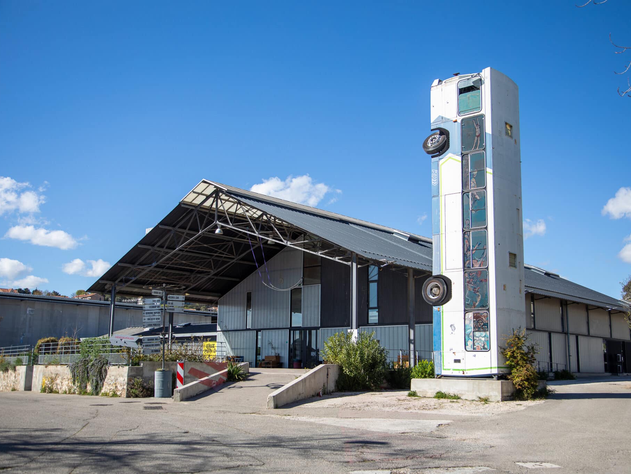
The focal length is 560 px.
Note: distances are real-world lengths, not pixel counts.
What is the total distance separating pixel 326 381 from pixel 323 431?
27.7ft

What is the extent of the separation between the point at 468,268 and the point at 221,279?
21.2 metres

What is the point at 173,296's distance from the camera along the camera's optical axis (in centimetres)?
2159

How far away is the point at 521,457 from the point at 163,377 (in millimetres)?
14797

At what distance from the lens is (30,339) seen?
52808 millimetres

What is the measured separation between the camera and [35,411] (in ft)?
45.1

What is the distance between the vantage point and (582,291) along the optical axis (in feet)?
119

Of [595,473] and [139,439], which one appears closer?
[595,473]

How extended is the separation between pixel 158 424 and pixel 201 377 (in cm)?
1058

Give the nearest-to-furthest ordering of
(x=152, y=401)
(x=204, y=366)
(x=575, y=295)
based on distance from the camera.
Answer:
(x=152, y=401) < (x=204, y=366) < (x=575, y=295)

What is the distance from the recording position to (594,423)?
432 inches

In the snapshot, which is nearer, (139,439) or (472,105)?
(139,439)

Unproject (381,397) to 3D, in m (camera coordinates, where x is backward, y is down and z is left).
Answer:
(-16.87, 4.87, -1.99)

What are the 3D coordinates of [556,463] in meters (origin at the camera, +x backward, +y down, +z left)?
(-7.06, 2.88, -3.08)

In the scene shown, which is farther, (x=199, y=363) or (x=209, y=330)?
(x=209, y=330)

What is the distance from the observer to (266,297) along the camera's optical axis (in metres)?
33.0

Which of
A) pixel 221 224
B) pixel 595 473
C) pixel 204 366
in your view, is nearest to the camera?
pixel 595 473

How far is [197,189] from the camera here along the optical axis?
83.3ft

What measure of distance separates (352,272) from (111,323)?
15.6 metres

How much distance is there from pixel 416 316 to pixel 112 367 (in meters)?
12.6

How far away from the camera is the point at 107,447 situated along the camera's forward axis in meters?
7.93

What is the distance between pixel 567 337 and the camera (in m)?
29.6

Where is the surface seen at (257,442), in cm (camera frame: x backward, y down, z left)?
(-857, 315, 89)
